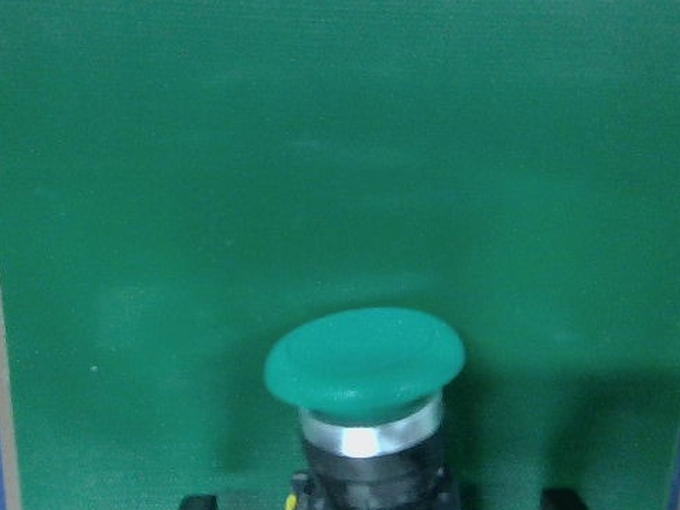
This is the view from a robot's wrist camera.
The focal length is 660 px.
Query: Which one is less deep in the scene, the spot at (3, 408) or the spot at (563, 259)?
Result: The spot at (563, 259) is closer to the camera.
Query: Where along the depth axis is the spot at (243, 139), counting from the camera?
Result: About 16.9 centimetres from the camera.
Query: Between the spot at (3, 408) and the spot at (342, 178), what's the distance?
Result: It's about 14.9 centimetres.
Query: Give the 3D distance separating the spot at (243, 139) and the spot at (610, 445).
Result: It comes to 12.9 centimetres.
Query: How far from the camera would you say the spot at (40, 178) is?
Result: Looks like 17.1 centimetres.
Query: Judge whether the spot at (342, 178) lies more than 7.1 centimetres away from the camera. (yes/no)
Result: Yes.
